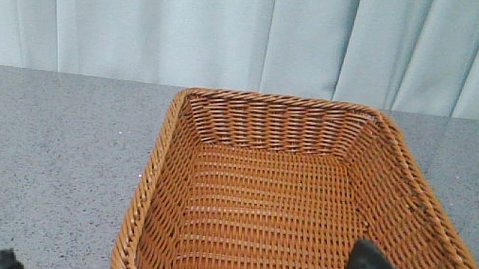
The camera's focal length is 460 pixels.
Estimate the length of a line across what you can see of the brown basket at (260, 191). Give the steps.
True span: about 24.1 cm
Edges: (130, 204), (461, 240)
Span in the image = sqrt((461 - 130)^2 + (240 - 204)^2) = 333 px
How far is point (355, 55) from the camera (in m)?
0.675
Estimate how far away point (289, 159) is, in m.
0.534
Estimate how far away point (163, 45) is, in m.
0.702
